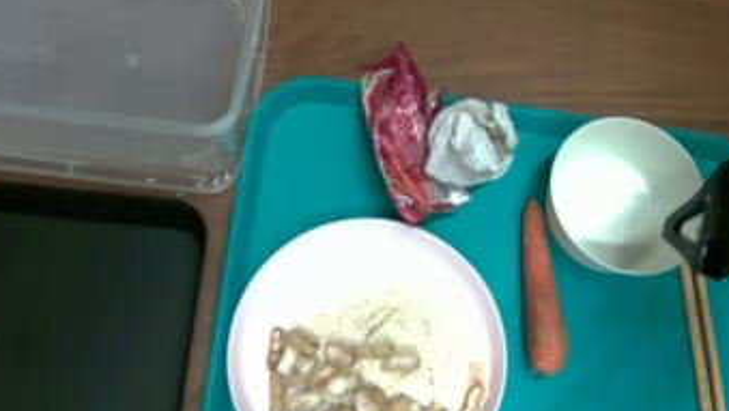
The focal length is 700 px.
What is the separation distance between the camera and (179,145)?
1.462 feet

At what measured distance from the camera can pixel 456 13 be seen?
581 millimetres

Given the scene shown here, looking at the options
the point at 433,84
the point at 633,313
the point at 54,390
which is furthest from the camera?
the point at 433,84

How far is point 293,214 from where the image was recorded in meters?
0.51

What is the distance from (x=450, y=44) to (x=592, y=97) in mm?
125

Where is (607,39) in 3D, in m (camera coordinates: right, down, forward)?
(0.208, -0.142, 0.587)

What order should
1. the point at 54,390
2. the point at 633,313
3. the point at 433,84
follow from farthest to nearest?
1. the point at 433,84
2. the point at 633,313
3. the point at 54,390

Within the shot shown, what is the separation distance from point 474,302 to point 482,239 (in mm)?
53

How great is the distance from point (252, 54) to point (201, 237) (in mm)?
139

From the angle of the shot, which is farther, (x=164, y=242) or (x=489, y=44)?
(x=489, y=44)

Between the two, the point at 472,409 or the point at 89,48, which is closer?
the point at 472,409

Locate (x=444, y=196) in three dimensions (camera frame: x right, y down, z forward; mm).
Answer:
(59, -6, 512)

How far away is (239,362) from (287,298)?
53mm

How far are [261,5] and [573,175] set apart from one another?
0.25 m

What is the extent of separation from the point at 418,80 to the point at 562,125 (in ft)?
0.40

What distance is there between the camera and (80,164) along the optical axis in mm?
500

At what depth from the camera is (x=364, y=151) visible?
20.91 inches

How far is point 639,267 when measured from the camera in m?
0.48

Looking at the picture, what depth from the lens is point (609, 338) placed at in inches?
19.79

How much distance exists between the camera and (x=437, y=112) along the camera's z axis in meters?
0.52

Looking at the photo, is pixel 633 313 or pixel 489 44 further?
pixel 489 44

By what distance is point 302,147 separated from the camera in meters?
0.53

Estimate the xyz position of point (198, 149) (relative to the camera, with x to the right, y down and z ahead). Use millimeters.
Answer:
(-104, -35, 453)
